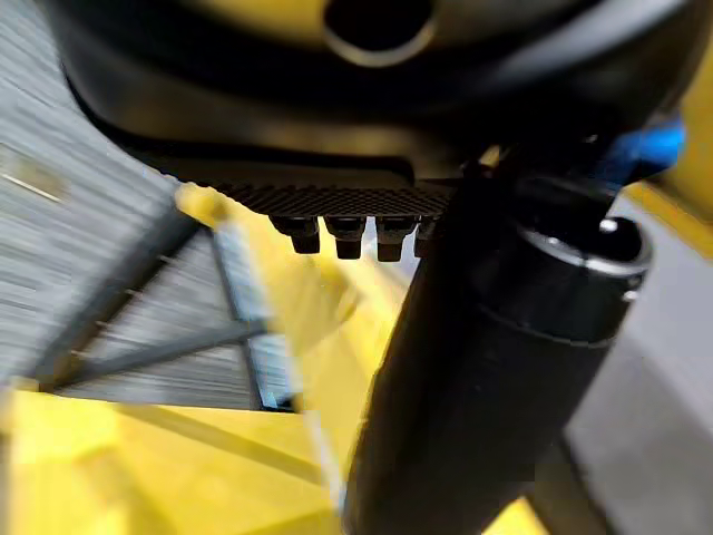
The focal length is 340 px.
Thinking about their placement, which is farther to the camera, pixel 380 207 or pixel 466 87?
pixel 380 207

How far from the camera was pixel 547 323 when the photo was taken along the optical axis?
4.9 cm

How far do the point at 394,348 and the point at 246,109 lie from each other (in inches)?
1.93

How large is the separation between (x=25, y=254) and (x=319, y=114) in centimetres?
119.4

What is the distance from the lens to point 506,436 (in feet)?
0.197

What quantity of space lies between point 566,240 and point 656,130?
21 mm

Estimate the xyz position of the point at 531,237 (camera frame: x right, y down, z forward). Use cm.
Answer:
(2.2, -0.6, 4.7)

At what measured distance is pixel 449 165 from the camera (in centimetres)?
5.5

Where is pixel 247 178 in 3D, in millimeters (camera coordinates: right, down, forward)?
(-23, -19, 62)

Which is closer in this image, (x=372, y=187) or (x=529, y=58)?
(x=529, y=58)

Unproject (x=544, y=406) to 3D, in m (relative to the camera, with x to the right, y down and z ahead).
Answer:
(0.028, 0.021, 0.056)

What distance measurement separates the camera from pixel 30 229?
34.52 inches

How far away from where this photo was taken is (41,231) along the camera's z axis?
2.936 feet

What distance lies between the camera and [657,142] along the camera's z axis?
5.0 centimetres

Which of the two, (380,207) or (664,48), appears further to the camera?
(380,207)

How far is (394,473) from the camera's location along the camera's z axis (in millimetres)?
71

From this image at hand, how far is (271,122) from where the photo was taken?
50 millimetres

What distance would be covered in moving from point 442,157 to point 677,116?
35 millimetres

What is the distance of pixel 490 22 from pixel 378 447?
0.076 meters

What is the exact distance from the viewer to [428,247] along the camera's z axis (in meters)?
0.063

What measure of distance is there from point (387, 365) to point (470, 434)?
20mm
